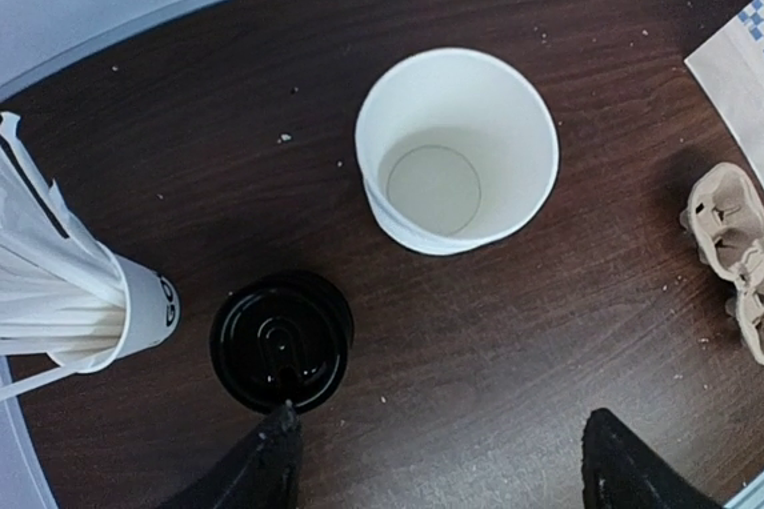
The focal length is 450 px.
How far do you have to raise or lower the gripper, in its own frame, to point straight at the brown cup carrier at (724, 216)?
Move 9.8 cm down.

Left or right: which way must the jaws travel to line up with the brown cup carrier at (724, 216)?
Right, that's it.

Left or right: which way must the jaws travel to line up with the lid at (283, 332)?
Left, that's it.

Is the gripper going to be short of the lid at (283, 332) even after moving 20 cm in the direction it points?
No.

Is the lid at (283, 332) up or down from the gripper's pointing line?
It's down.

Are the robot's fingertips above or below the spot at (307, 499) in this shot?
The robot's fingertips appear above the spot at (307, 499) in the shot.

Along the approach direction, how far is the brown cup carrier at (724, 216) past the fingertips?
Around 31.2 cm to go.

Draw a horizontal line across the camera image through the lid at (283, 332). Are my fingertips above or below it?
The fingertips appear below the lid at (283, 332) in the camera image.

